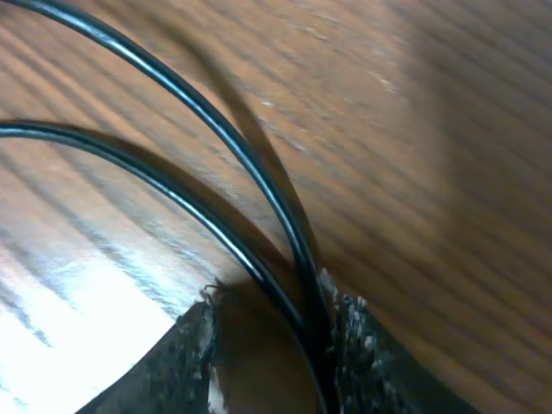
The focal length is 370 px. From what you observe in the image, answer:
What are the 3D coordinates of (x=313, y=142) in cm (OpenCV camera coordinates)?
(1.0, -1.8, 10.3)

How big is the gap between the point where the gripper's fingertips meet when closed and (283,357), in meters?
0.008

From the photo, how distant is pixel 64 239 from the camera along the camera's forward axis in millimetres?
102

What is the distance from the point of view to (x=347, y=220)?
10.1cm

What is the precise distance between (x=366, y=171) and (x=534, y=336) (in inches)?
2.43

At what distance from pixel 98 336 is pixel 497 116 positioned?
0.409 feet

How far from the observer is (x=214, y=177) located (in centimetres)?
10.3

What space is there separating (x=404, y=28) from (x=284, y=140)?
4.6 cm

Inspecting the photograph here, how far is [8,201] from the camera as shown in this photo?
0.103 metres

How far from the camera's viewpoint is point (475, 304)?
0.100 metres

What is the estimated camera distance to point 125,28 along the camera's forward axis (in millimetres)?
105

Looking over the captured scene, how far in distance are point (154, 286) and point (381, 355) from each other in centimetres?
6.2

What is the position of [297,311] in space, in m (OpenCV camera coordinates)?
(0.006, 0.028, 0.099)

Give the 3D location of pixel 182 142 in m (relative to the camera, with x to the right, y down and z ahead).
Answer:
(-0.026, -0.018, 0.103)

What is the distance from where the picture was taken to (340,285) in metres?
0.101

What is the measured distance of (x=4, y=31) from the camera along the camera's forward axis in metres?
0.106

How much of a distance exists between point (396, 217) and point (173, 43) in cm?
7.9

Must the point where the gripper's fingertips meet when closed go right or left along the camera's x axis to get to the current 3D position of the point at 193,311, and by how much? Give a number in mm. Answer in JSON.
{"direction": "left", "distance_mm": 19}

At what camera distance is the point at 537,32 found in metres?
0.103

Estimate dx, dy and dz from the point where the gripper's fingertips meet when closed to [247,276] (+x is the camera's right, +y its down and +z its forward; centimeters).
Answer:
(-0.5, -1.6, 0.6)
